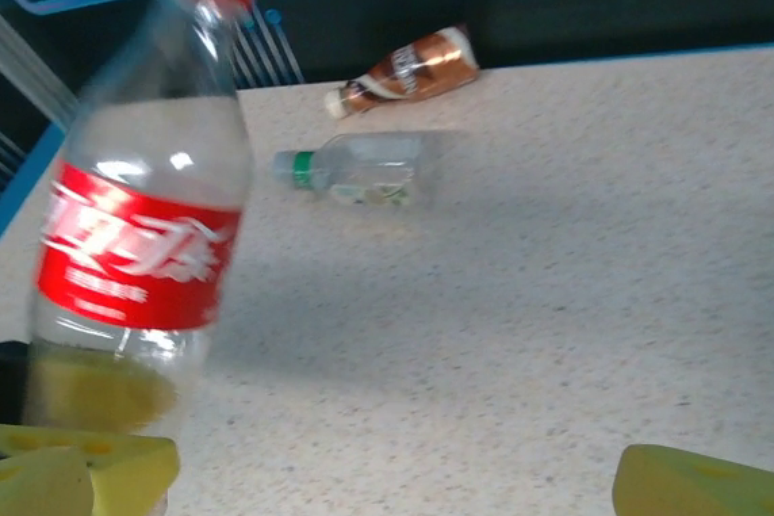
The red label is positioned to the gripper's left.
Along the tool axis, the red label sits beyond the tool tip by 8.8 cm.
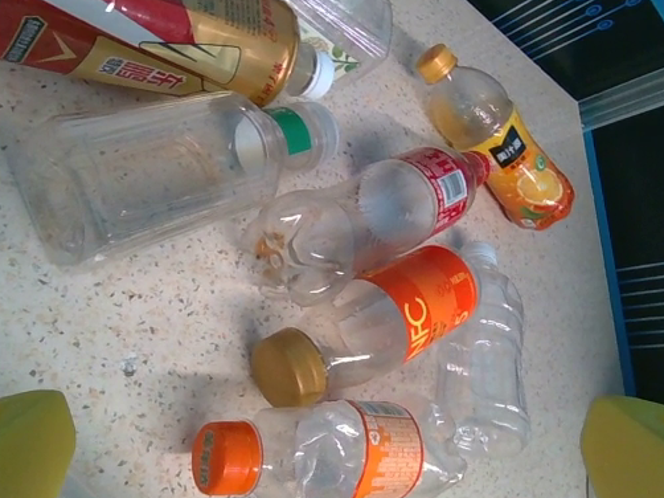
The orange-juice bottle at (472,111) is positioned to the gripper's right.
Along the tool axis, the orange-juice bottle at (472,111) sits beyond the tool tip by 36.7 cm.
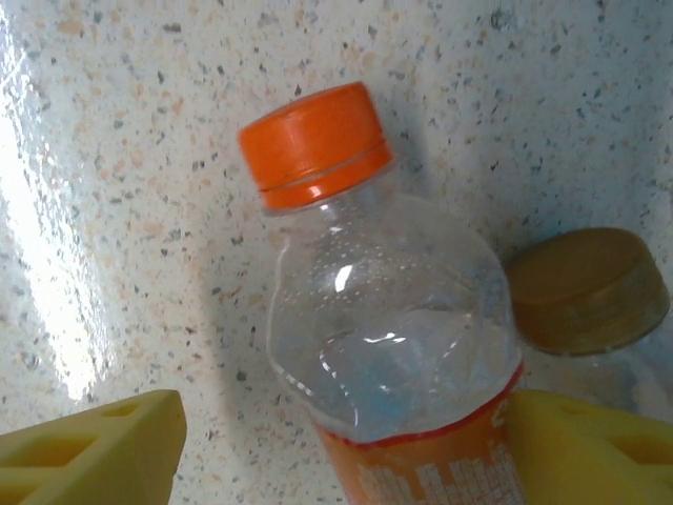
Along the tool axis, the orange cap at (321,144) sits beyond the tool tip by 2.0 cm.
